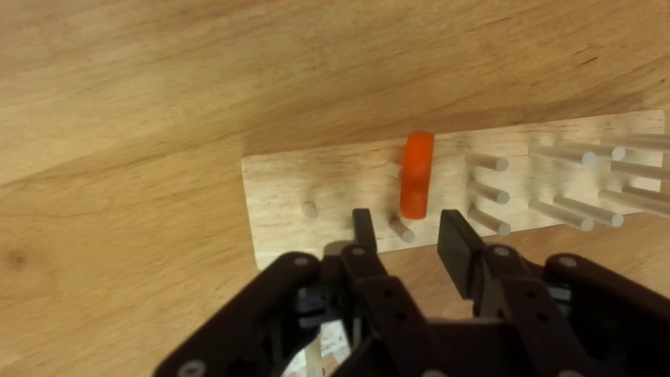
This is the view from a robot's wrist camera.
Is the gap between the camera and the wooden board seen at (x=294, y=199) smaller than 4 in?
No.

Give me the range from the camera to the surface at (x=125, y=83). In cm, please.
About 16.5 cm.

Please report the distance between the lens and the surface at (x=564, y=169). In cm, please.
About 19.0 cm.

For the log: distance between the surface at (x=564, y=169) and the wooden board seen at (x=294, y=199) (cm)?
About 13.3 cm.

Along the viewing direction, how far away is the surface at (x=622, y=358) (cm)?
About 10.2 cm.

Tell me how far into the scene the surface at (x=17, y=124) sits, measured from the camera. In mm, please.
About 161 mm.

